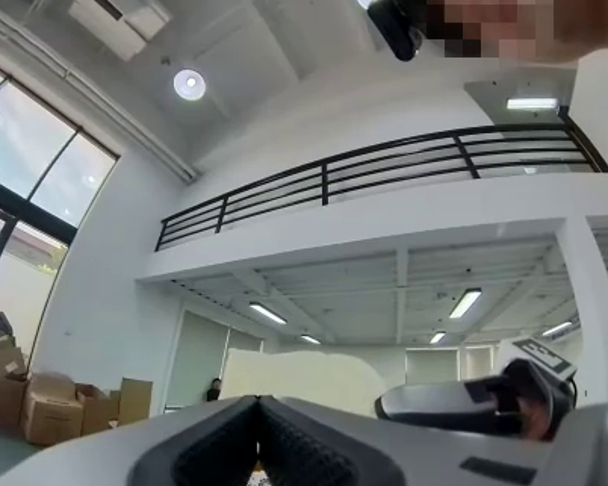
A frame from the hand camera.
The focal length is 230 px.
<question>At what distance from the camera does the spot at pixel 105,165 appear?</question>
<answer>roughly 316 centimeters</answer>
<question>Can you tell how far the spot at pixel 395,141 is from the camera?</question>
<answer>roughly 271 centimeters</answer>
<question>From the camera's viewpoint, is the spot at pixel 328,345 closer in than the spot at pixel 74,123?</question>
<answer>no</answer>
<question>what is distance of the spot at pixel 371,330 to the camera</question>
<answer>roughly 556 centimeters</answer>
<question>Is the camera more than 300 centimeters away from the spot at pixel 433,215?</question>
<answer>no</answer>
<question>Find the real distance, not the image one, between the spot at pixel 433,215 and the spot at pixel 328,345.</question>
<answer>roughly 618 centimeters</answer>
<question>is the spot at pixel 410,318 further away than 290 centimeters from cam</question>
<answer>yes</answer>
